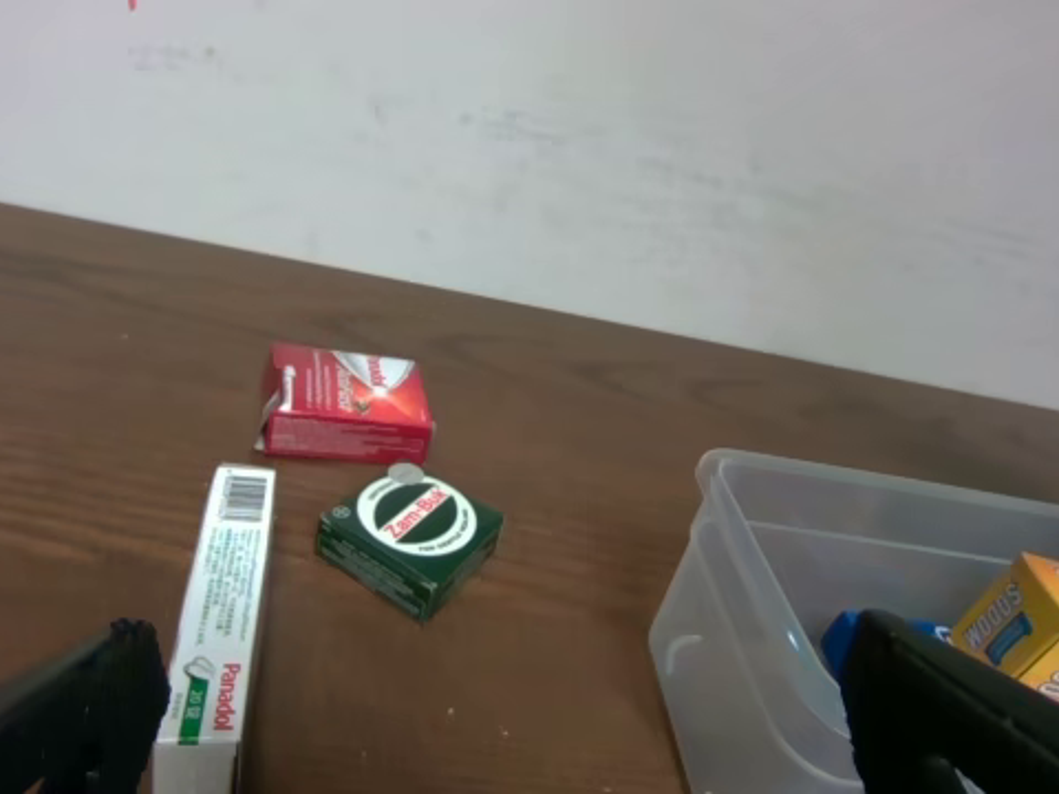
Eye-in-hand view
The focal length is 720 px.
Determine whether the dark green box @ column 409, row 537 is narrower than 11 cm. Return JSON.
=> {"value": true}
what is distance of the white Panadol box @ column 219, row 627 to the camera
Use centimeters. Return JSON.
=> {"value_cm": 22.6}
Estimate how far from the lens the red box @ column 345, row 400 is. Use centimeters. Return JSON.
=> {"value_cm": 38.5}
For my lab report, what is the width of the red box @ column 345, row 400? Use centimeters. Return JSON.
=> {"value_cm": 8.8}
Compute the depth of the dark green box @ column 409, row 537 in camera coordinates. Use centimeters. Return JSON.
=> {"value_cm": 31.9}
